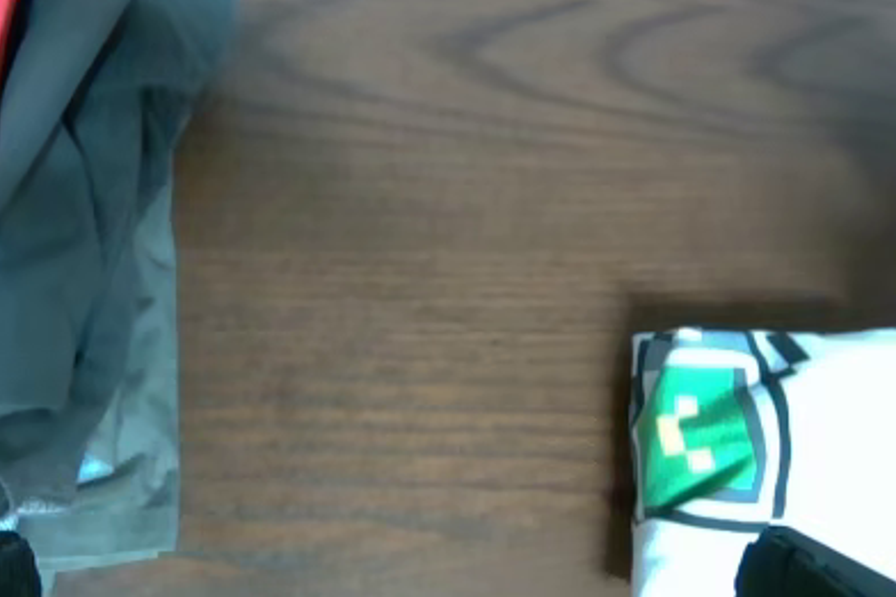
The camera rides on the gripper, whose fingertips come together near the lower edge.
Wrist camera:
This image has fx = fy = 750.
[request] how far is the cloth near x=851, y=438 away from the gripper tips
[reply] 0.298 m, roughly.
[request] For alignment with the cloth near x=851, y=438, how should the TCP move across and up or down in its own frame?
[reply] It's 0.197 m right and 0.118 m down.
